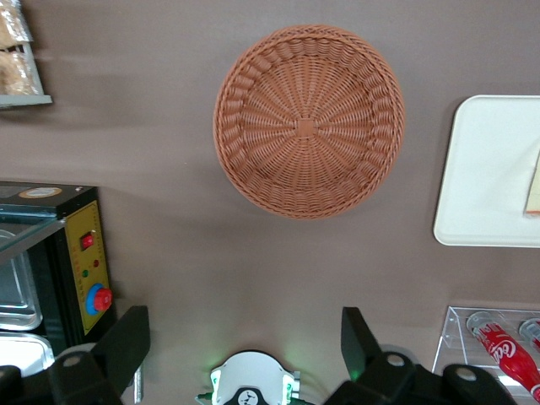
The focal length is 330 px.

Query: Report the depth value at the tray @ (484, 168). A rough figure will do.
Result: approx. 564 millimetres
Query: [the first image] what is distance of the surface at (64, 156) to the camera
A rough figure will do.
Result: approx. 595 millimetres
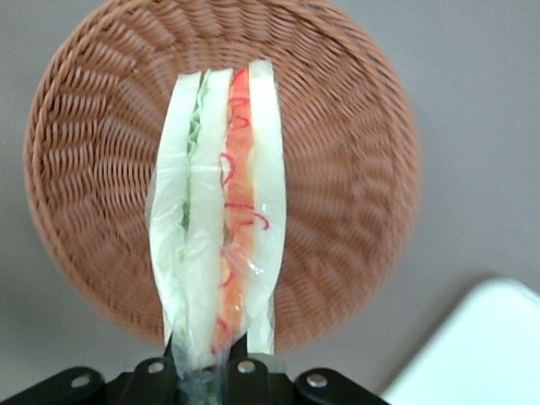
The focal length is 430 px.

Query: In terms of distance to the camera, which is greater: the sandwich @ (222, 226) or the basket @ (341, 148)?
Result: the basket
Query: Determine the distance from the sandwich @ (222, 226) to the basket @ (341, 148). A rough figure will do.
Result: approx. 215 millimetres
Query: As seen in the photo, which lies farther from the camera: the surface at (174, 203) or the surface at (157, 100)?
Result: the surface at (157, 100)
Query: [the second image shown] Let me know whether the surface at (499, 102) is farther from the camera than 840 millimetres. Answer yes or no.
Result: no
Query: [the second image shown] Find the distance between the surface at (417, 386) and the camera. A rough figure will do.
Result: approx. 415 millimetres
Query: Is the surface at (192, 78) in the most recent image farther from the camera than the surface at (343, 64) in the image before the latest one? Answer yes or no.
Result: no
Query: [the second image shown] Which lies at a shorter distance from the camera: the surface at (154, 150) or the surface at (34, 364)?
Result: the surface at (154, 150)
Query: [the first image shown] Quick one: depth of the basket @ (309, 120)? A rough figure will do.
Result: approx. 540 millimetres
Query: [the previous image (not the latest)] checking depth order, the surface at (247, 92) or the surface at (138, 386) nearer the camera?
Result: the surface at (247, 92)
